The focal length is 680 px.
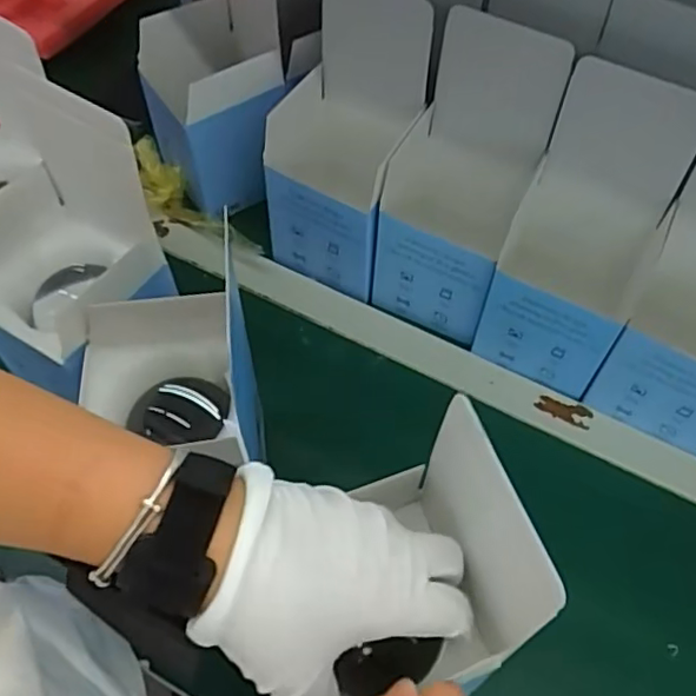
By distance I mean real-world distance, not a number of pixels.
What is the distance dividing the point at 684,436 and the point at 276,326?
1.186ft

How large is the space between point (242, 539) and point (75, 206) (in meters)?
0.353

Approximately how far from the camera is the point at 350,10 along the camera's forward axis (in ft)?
1.734

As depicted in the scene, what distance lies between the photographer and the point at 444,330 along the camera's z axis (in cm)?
61.0

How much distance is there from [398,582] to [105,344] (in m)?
0.264

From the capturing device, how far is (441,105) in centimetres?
56.5

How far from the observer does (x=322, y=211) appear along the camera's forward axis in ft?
1.889

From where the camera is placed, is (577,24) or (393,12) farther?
(577,24)

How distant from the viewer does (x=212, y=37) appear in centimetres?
67.4

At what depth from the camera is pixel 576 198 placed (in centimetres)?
54.7

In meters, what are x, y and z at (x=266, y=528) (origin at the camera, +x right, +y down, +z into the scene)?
(-0.033, 0.073, 0.277)

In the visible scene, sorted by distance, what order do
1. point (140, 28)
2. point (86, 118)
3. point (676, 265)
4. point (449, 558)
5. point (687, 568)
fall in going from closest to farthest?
point (449, 558), point (86, 118), point (687, 568), point (676, 265), point (140, 28)

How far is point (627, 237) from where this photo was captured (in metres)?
0.550

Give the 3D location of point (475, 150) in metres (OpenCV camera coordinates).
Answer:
(0.110, -0.171, 0.577)

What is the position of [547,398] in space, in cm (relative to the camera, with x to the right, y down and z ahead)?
(17.3, 4.4, 58.0)

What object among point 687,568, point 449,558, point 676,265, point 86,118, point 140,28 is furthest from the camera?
point 140,28

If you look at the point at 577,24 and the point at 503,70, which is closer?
the point at 503,70

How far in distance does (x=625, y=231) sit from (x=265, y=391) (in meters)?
0.337

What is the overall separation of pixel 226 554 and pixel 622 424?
1.334 ft

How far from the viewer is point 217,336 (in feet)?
1.501

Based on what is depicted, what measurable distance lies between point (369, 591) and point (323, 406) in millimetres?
317

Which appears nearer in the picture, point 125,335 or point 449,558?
point 449,558

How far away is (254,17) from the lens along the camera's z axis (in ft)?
2.129
